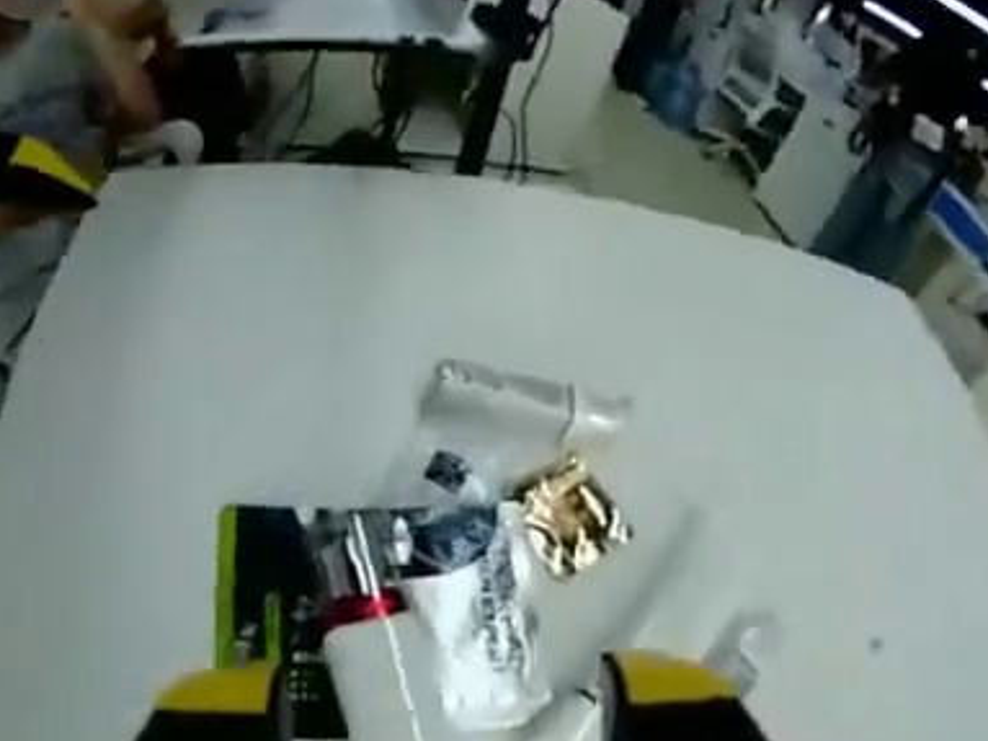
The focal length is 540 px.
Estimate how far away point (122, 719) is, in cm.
18.8
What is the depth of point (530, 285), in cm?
40.9
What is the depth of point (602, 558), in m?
0.290
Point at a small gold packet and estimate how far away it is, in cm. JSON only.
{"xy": [573, 522], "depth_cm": 29.8}
